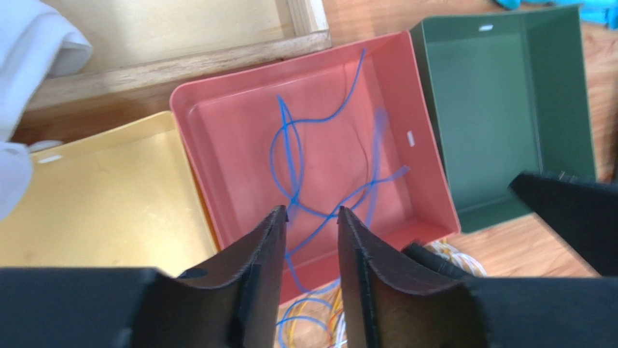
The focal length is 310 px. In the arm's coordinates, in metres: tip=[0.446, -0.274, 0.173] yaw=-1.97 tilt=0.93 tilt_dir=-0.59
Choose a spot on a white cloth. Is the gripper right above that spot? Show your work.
White cloth: at (46, 49)
Where the gripper would land: (272, 201)
Error right in the image ~ -0.160 m
Error up in the image ~ 0.104 m
Image right, in the arm's axes = (cos(yaw), sin(yaw)) = (cos(-1.97), sin(-1.97)) = (-0.389, -0.921)
Image up, in the arm's axes = (-sin(yaw), cos(yaw)) = (0.921, -0.389)
Move = error right * image right + error up * image up = -0.160 * (-0.389, -0.921) + 0.104 * (0.921, -0.389) = (0.158, 0.107) m
Goal = tip + move = (0.446, -0.274) + (0.158, 0.107) = (0.604, -0.167) m
Distance to move = sqrt(0.158**2 + 0.107**2) = 0.191 m
Lined up (within 0.02 m)? 0.191 >= 0.02, so no
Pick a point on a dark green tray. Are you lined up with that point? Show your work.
Dark green tray: at (500, 59)
Where the gripper would land: (272, 201)
Error right in the image ~ 0.262 m
Error up in the image ~ 0.165 m
Image right, in the arm's axes = (cos(yaw), sin(yaw)) = (cos(-1.97), sin(-1.97)) = (-0.389, -0.921)
Image up, in the arm's axes = (-sin(yaw), cos(yaw)) = (0.921, -0.389)
Move = error right * image right + error up * image up = 0.262 * (-0.389, -0.921) + 0.165 * (0.921, -0.389) = (0.050, -0.305) m
Goal = tip + move = (0.446, -0.274) + (0.050, -0.305) = (0.496, -0.579) m
Distance to move = sqrt(0.050**2 + (-0.305)**2) = 0.309 m
Lined up (within 0.02 m)? 0.309 >= 0.02, so no
